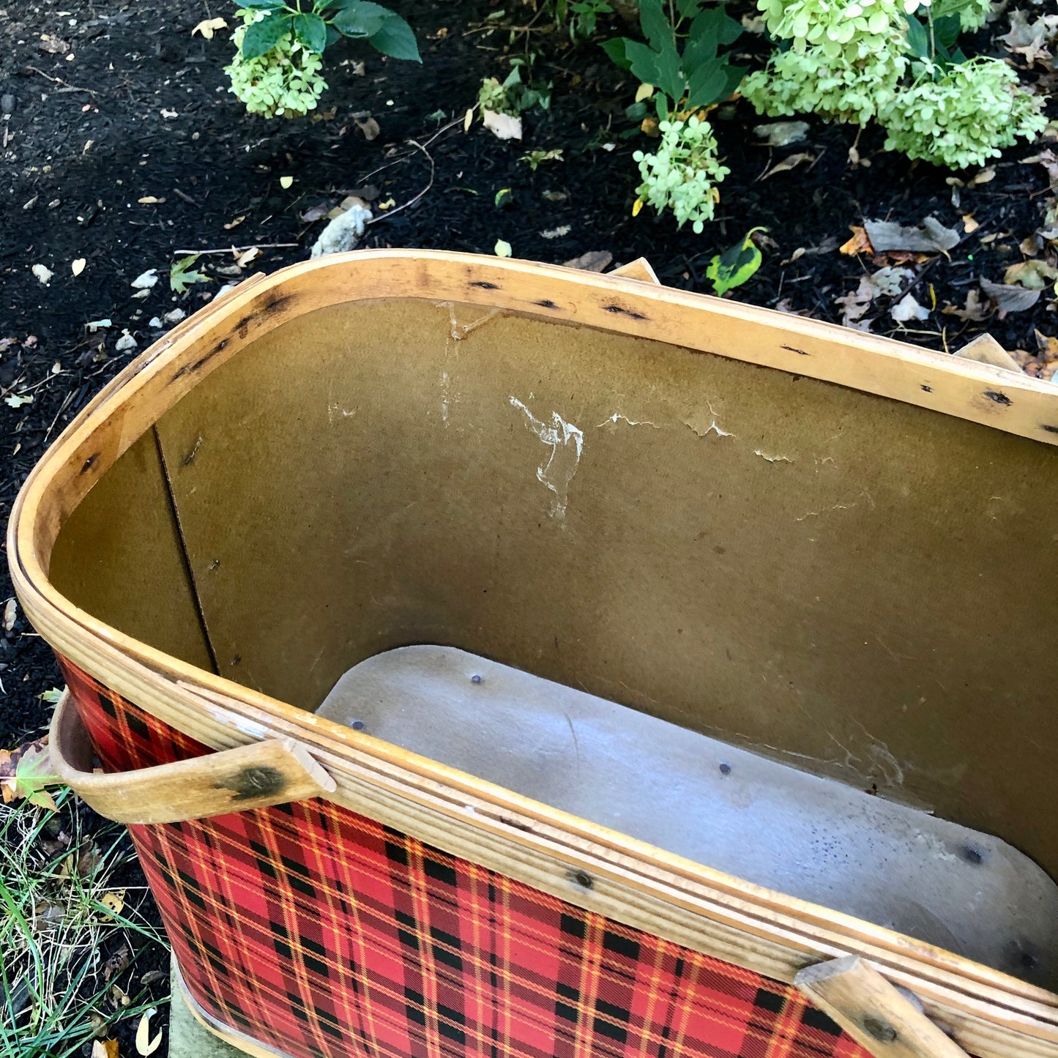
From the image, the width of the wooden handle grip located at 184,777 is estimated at 0.03 metres.
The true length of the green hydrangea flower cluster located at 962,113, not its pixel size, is 0.12 metres.
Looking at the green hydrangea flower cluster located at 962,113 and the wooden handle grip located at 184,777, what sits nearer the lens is the wooden handle grip.
